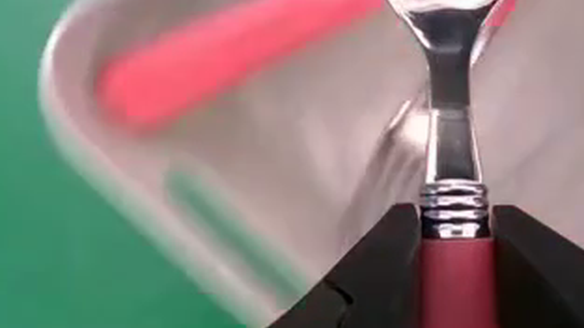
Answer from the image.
Along the camera's viewing axis, the pink handle seen at <452, 300> is 3.5 inches out.
Along the camera's viewing axis, the surface at <504, 157> is 8.5 inches out.
Along the camera's viewing axis, the surface at <109, 286> is 9.5 inches out.
Along the camera's viewing axis, the surface at <566, 97> is 8.2 inches out.
Along the camera's viewing axis, the surface at <417, 84> is 8.2 inches out.
Along the camera's viewing axis, the surface at <267, 218> is 9.0 inches out.
